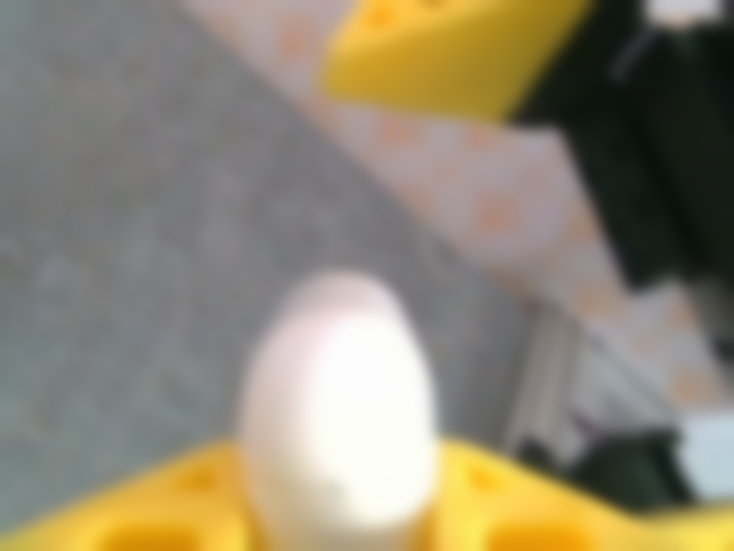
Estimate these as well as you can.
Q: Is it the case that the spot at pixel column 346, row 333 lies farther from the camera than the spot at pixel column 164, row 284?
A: no
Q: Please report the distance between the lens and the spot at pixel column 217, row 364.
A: I'd estimate 19 inches.
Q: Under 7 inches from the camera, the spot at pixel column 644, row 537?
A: yes
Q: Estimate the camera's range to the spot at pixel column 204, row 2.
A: Close to 30 inches.
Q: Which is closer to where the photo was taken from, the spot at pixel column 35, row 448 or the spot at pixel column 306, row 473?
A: The closer one is the spot at pixel column 306, row 473.
